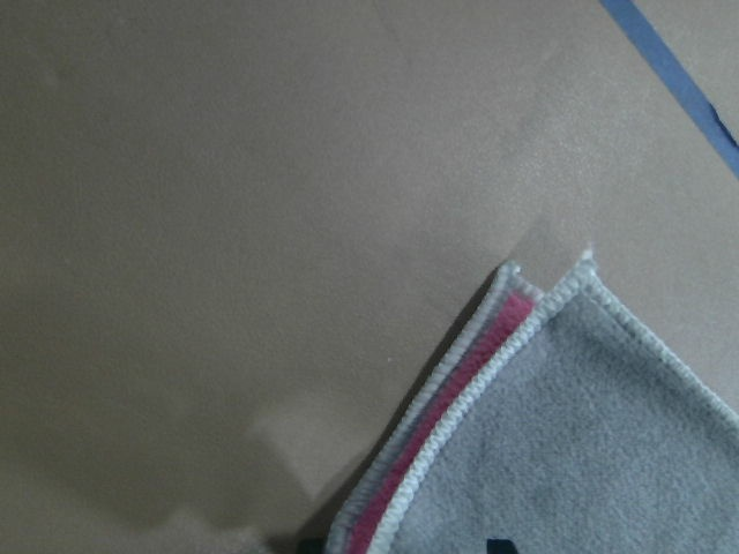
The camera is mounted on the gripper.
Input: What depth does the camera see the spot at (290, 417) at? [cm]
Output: Approximately 15.3 centimetres.
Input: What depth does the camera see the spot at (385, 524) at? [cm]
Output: Approximately 15.6 centimetres.
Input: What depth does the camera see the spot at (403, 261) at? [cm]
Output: Approximately 15.9 centimetres.
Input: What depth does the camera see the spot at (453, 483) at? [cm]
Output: Approximately 16.4 centimetres.
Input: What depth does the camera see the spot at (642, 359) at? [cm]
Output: Approximately 18.0 centimetres.
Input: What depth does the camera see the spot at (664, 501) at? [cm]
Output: Approximately 18.6 centimetres.
